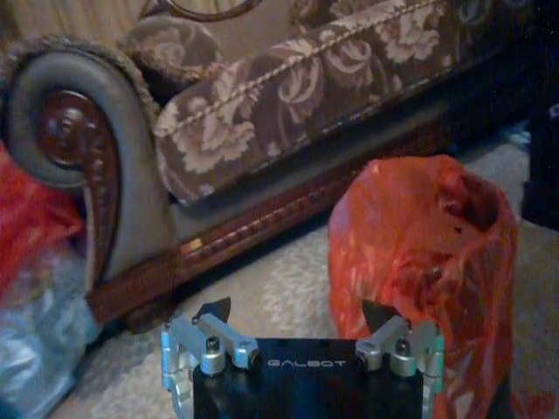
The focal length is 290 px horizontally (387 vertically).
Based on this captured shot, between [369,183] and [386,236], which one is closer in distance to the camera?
[386,236]

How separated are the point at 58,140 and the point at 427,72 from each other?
3.292ft

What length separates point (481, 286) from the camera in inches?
10.98

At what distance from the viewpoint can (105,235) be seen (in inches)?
29.63

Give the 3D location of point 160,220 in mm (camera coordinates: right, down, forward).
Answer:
(-344, 16, 789)

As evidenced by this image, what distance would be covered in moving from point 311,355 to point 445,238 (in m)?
0.235

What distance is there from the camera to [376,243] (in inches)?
12.58

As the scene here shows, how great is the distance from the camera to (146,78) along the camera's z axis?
2.563 ft

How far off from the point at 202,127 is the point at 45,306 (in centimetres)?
54.4

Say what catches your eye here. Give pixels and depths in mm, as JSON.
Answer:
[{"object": "bag", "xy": [420, 262], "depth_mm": 293}]

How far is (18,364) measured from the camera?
2.200 feet

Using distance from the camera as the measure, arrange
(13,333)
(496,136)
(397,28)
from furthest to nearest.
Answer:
(496,136) → (397,28) → (13,333)

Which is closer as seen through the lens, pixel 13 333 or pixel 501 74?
pixel 13 333

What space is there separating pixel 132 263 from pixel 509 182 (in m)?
1.134

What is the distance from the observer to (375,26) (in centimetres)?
80.8

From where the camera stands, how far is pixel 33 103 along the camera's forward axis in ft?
2.145

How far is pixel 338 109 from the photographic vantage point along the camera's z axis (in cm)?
79.2

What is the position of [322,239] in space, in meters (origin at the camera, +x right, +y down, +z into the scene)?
(0.130, 0.068, 0.961)
